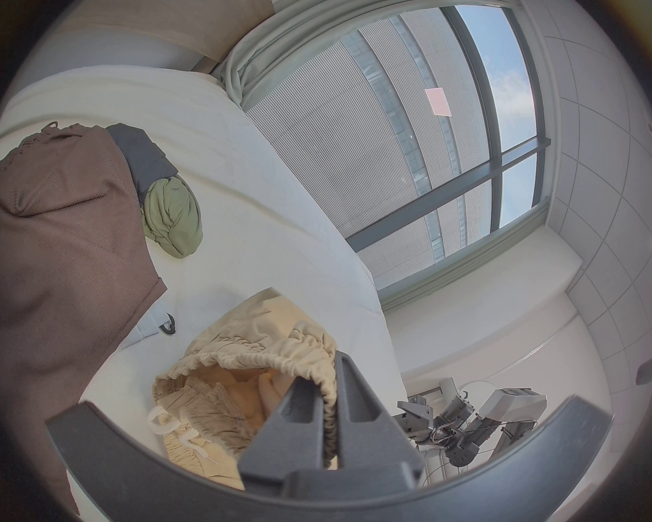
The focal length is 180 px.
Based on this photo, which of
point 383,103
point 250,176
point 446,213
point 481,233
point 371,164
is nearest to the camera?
point 250,176

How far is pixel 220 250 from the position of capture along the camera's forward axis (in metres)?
0.300

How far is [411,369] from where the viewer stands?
1.628 metres

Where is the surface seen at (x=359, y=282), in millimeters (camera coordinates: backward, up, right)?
(-1126, -140, 216)

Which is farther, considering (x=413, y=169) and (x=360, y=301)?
(x=413, y=169)

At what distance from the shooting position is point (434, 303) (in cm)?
186.4

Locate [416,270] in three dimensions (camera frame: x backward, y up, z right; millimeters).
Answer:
(-1844, -101, 1009)

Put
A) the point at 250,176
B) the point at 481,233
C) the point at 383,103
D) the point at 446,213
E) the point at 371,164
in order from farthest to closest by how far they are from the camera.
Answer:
the point at 481,233, the point at 446,213, the point at 371,164, the point at 383,103, the point at 250,176

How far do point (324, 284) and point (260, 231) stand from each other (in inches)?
12.01

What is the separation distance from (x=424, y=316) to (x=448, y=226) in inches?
40.99

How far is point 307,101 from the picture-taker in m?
0.825

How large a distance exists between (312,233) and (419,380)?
237.2 cm

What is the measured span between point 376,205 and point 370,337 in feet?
3.408

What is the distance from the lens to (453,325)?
5.329 feet

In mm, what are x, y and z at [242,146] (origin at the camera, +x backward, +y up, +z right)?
(-551, 427, -310)

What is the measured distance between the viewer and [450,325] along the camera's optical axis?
164.5 centimetres

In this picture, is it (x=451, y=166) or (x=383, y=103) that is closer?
(x=383, y=103)

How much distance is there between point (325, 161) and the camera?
1106 mm

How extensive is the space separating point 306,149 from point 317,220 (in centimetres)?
51.0

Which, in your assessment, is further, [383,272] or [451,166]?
[383,272]

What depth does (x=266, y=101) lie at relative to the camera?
0.784m

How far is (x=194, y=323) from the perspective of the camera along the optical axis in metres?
0.198

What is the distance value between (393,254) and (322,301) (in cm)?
129.3
